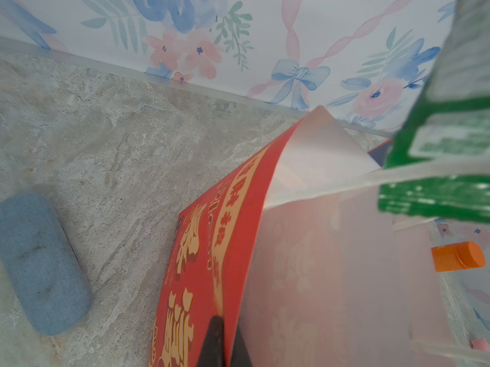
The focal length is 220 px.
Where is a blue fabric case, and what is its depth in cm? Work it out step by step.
Location: (42, 267)
Endpoints: (10, 197), (69, 327)
Size in pixels = sqrt((69 - 10)**2 + (327 - 197)**2) = 143 px
Actual size ~ 15.8 cm
Distance = focal length * actual size / size in pixels = 220 * 15.8 / 143 = 24.3 cm
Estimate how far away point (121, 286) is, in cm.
29.5
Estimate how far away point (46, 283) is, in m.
0.240
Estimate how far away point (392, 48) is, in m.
0.488
